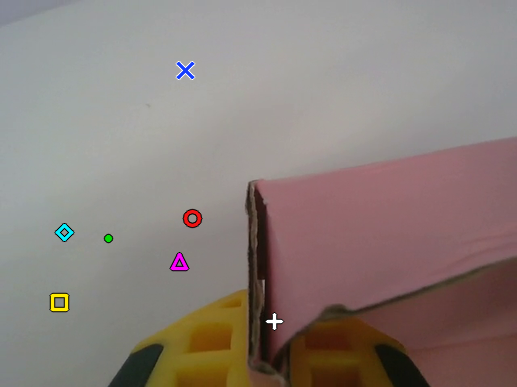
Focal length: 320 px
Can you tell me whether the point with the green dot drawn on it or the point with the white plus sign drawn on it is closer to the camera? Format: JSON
{"result": "point with the white plus sign drawn on it"}
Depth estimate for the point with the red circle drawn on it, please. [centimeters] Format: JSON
{"result_cm": 17.8}
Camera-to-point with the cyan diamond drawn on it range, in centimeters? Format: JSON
{"result_cm": 17.8}
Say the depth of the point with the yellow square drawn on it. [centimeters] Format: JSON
{"result_cm": 15.4}
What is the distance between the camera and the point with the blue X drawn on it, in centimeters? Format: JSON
{"result_cm": 26.2}
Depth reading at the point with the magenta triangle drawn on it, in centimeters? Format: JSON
{"result_cm": 16.4}
